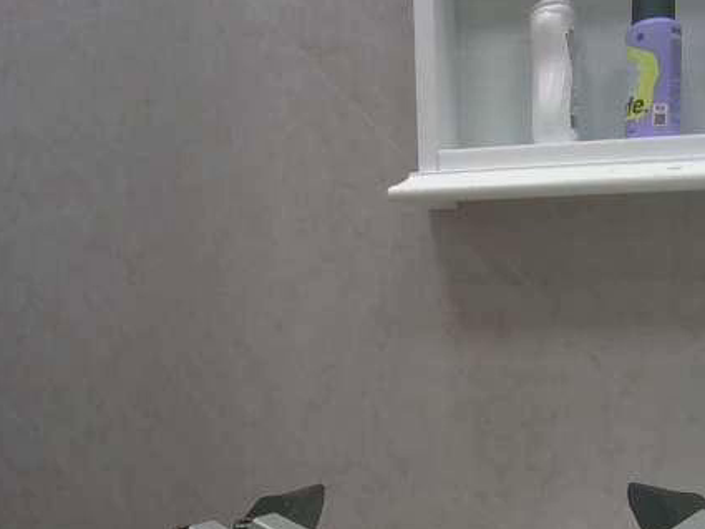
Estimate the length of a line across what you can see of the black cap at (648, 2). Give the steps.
Physical size: about 3.2 cm
Opposite edges: (632, 2), (674, 2)
Size in pixels = 674 - 632 = 42 px
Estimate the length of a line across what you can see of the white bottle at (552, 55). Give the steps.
Physical size: about 3.5 cm
Opposite edges: (531, 55), (573, 55)
Size in pixels = 573 - 531 = 42 px
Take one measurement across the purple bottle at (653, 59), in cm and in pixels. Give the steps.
Physical size: about 4.1 cm
Opposite edges: (627, 59), (680, 60)
Size in pixels = sqrt((680 - 627)^2 + (60 - 59)^2) = 53 px
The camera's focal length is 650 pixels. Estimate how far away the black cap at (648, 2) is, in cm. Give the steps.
Distance from the camera = focal length * physical size / size in pixels = 650 * 3.2 / 42 = 49.5 cm
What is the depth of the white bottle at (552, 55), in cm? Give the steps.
Distance from the camera = focal length * physical size / size in pixels = 650 * 3.5 / 42 = 54.2 cm
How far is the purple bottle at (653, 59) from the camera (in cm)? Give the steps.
Distance from the camera = focal length * physical size / size in pixels = 650 * 4.1 / 53 = 50.3 cm
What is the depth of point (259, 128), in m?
0.68
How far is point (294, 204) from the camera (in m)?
0.68
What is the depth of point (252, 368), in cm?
72.0
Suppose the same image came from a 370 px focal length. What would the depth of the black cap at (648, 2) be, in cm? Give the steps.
Distance from the camera = focal length * physical size / size in pixels = 370 * 3.2 / 42 = 28.2 cm
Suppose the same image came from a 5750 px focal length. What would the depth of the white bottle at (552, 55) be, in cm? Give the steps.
Distance from the camera = focal length * physical size / size in pixels = 5750 * 3.5 / 42 = 479.2 cm
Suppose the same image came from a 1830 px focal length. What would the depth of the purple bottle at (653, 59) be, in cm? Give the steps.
Distance from the camera = focal length * physical size / size in pixels = 1830 * 4.1 / 53 = 141.6 cm
